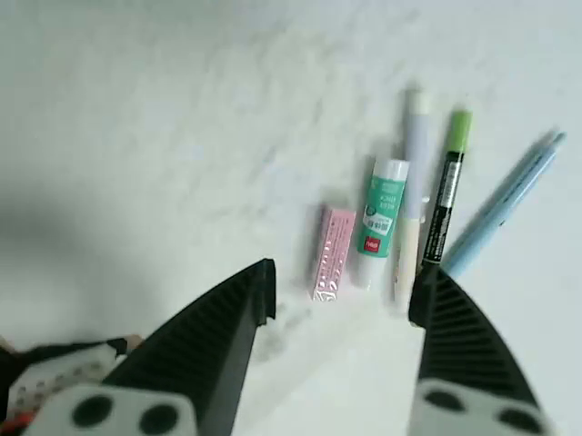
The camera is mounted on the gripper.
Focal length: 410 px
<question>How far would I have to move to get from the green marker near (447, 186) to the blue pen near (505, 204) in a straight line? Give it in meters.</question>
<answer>approximately 0.044 m</answer>
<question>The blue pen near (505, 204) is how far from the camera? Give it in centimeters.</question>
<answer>approximately 27.0 cm</answer>
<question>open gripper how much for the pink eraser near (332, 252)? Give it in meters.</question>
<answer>approximately 0.019 m</answer>
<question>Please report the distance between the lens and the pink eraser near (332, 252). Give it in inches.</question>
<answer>approximately 10.0 in</answer>
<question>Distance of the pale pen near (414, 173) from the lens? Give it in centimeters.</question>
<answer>approximately 25.8 cm</answer>
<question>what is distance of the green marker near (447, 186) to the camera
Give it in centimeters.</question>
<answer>approximately 26.0 cm</answer>
